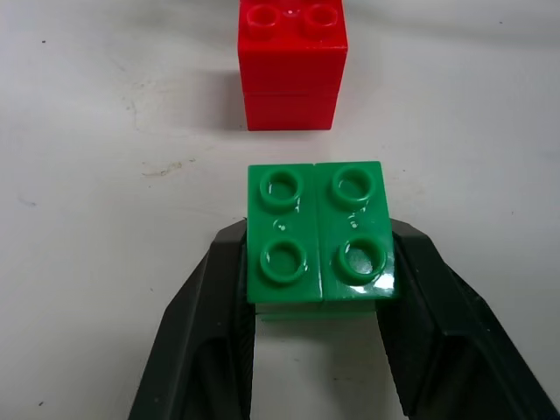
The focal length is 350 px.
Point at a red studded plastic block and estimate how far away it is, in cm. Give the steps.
Pixel: (292, 43)
Edge pixels: (238, 47), (346, 47)
Apparent size = 346 − 238 = 108 px
True size ≈ 3.0 cm
Distance from the camera = focal length × true size / apparent size = 350 × 3.0 / 108 = 9.7 cm
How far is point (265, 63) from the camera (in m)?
0.10
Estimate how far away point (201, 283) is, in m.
0.07
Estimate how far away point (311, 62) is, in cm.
9.8
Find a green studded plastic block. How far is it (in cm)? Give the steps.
Pixel: (283, 245)
Edge pixels: (247, 239), (318, 237)
Apparent size = √((318 − 247)² + (239 − 237)²) = 71 px
True size ≈ 1.6 cm
Distance from the camera = focal length × true size / apparent size = 350 × 1.6 / 71 = 7.9 cm
